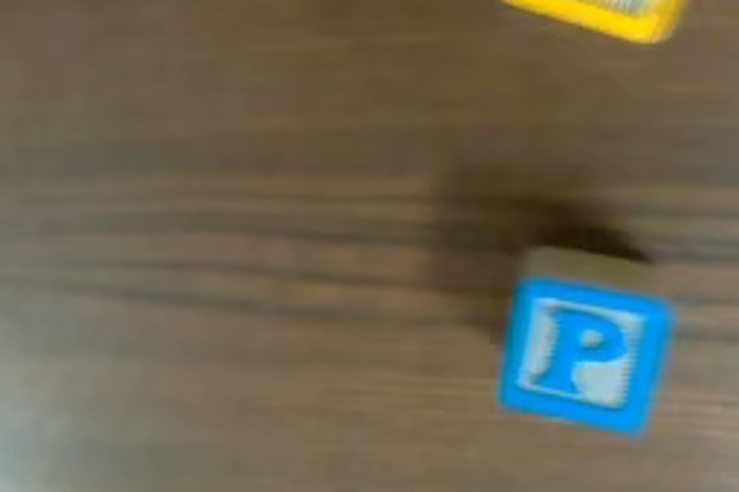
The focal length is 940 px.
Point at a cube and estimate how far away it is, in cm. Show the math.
Pixel: (589, 328)
Edge pixels: (510, 323), (666, 355)
Size in the image = √((666 − 510)² + (355 − 323)²) = 159 px
Actual size ≈ 3.2 cm
Depth = focal length × actual size / size in the image = 940 × 3.2 / 159 = 18.9 cm
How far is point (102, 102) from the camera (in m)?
0.250
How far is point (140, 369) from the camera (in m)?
0.270
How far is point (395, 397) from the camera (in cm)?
24.8
